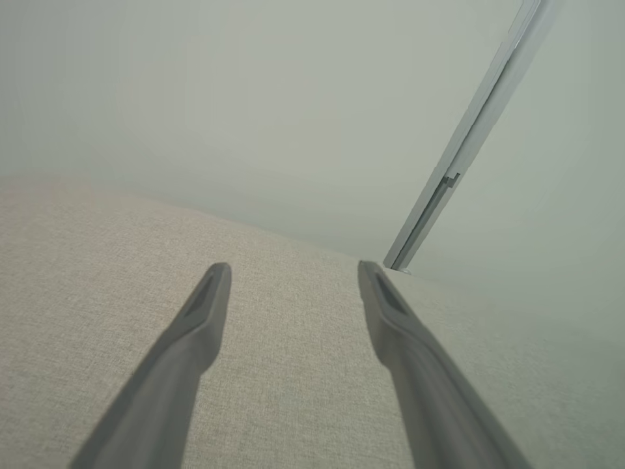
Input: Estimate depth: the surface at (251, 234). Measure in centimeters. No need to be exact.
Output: 42 centimeters
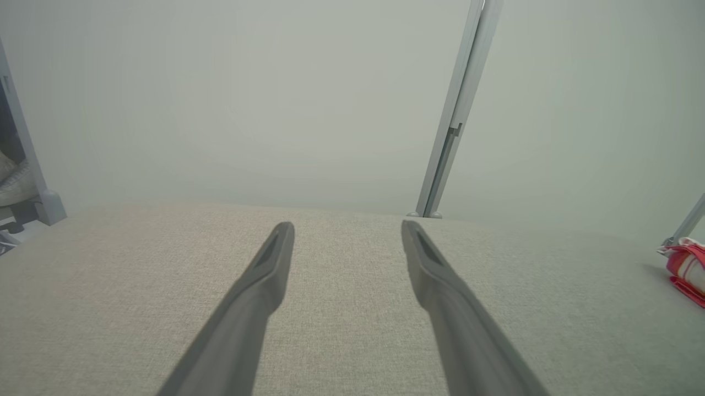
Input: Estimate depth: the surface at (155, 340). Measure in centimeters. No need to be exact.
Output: 20 centimeters
